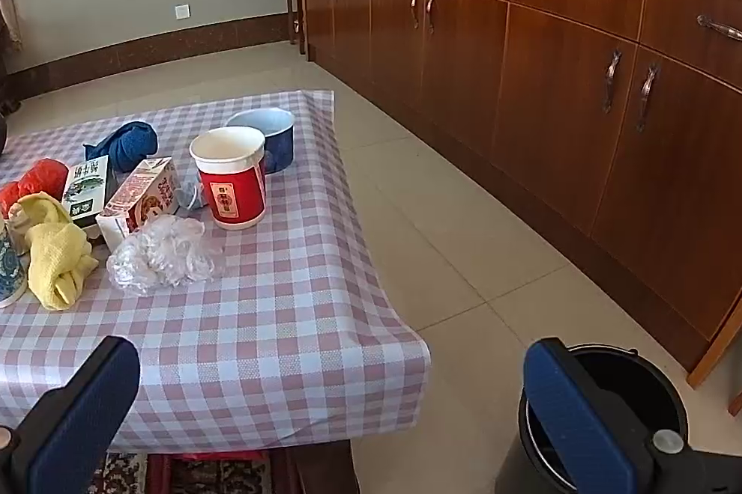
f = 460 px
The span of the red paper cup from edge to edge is 5.7 cm.
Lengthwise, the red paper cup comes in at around 9.8 cm.
